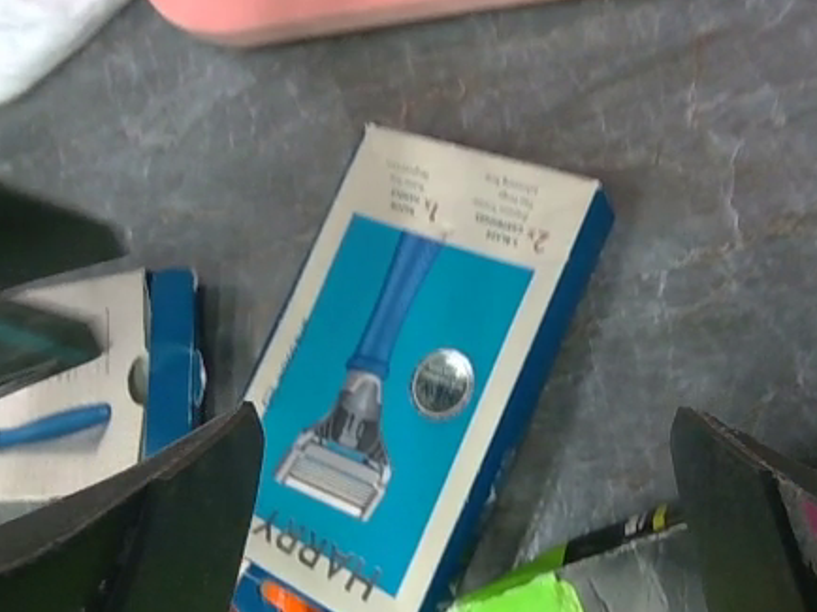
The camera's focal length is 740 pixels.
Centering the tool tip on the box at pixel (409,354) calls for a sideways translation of 2.3 cm left.
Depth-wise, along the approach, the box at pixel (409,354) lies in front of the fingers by 10.1 cm.
